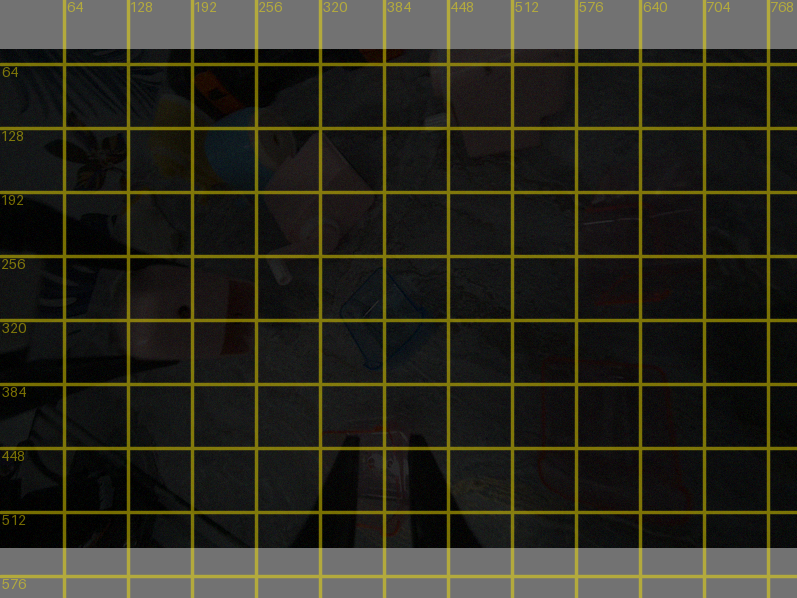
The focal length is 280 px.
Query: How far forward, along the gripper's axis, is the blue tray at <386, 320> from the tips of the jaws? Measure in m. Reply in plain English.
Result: 0.133 m more.
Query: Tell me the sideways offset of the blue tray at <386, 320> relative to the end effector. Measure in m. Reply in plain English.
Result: Maybe 0.002 m left.
